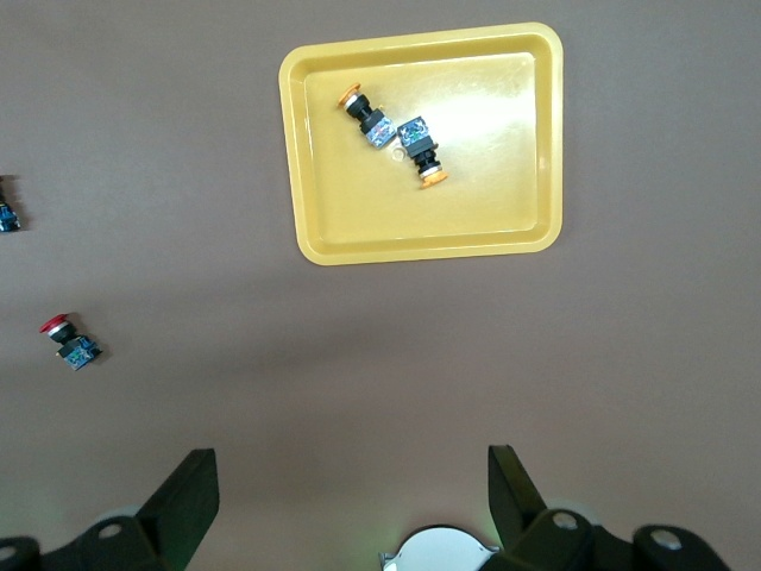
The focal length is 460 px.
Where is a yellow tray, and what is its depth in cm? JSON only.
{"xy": [428, 248], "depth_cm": 58.6}
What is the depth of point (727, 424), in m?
0.632
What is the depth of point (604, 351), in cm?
62.1
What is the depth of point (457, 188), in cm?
58.8
